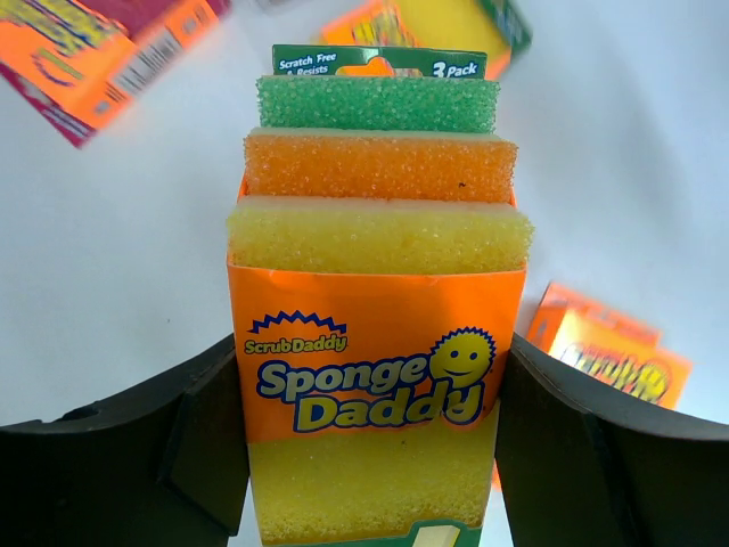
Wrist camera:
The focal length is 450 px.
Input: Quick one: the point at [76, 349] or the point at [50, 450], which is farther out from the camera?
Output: the point at [76, 349]
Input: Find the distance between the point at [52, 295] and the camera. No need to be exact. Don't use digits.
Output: thirty-one centimetres
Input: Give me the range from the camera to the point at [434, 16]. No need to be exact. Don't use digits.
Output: twenty-seven centimetres
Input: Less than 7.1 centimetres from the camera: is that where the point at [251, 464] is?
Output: no
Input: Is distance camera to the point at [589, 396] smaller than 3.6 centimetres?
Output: no
